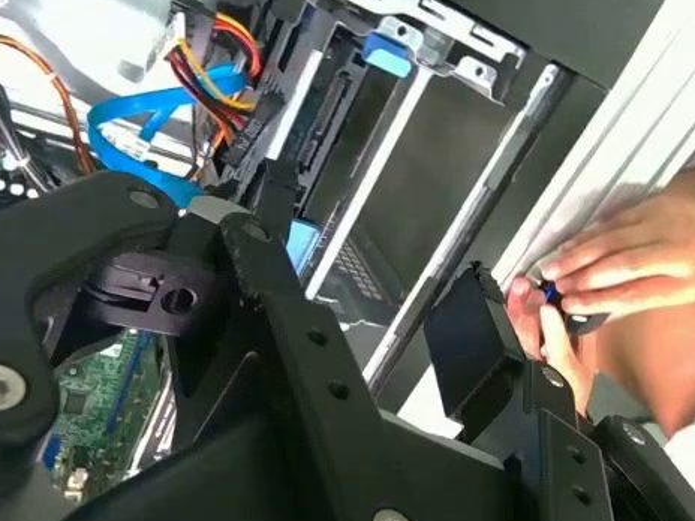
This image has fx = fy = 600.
the spot at <35, 110> vs the spot at <267, 261> nearer camera:
The spot at <267, 261>
nearest pick (the spot at <617, 42>, the spot at <496, 457>):
The spot at <496, 457>
lens-to-spot at <143, 300> distance:
3.9 inches
more remote of the spot at <575, 506> and the spot at <590, 87>:
The spot at <590, 87>
distance the spot at <617, 42> to the spot at <267, 261>:
7.0 inches
